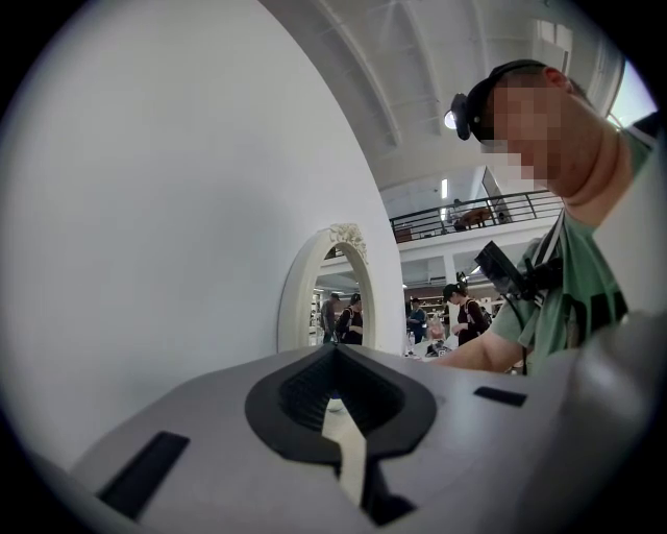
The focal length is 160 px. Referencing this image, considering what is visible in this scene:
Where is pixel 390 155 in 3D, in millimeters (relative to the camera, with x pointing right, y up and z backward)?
(1791, 3481, -4274)

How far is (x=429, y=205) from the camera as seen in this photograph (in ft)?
18.77

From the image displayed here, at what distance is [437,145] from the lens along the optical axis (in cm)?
357.0

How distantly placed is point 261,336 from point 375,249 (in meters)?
0.92

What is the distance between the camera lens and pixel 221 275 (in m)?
0.23

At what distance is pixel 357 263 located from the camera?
0.66m

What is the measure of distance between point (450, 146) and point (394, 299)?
17.531 feet

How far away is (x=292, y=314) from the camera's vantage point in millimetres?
303

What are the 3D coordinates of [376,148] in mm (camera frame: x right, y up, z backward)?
(1326, 3621, -4152)

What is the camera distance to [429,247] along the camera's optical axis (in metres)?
3.39

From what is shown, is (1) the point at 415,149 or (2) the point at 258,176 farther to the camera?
(1) the point at 415,149

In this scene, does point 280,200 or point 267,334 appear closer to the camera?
point 267,334

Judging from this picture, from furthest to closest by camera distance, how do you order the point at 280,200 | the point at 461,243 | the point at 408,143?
the point at 408,143, the point at 461,243, the point at 280,200

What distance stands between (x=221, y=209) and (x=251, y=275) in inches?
5.30

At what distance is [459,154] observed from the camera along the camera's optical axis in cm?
354.9

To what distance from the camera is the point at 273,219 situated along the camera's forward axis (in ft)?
1.12

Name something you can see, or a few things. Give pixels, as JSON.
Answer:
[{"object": "mirror", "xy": [334, 298]}]

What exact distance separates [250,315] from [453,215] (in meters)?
5.01
